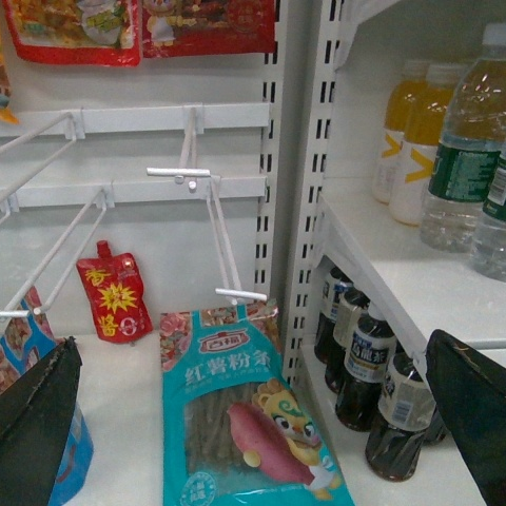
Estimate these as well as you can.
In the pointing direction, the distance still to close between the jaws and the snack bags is twenty-eight centimetres.
